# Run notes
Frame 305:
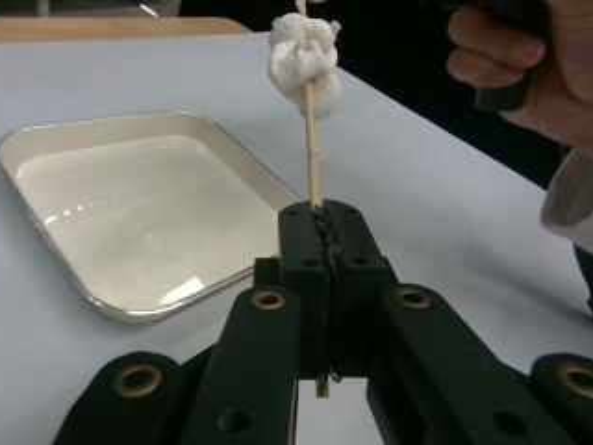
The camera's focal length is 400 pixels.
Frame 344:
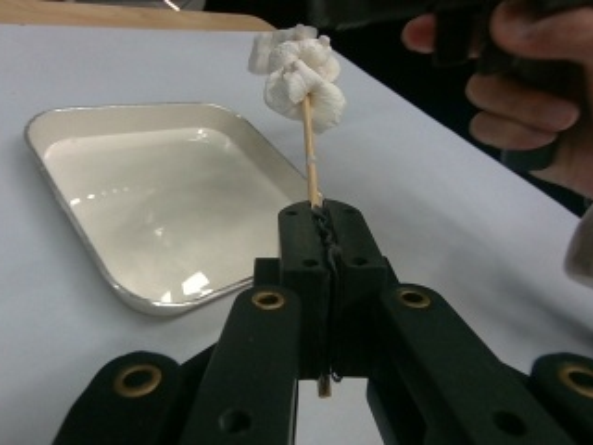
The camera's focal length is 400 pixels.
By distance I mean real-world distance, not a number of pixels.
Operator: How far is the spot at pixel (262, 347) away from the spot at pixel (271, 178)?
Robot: 0.23 metres
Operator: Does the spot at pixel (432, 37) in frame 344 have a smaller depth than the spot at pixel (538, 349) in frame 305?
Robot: yep
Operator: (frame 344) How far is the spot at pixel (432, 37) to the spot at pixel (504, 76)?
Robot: 0.04 metres
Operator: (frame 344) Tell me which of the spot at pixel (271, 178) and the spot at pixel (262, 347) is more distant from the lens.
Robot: the spot at pixel (271, 178)
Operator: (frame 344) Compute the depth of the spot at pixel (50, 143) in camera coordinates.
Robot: 0.22 metres
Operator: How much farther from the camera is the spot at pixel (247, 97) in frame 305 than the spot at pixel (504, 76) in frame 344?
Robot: 0.20 metres
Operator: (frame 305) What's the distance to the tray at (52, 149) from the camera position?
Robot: 0.24 metres
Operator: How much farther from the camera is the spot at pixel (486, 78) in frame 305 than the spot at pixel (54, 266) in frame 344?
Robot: 0.04 metres
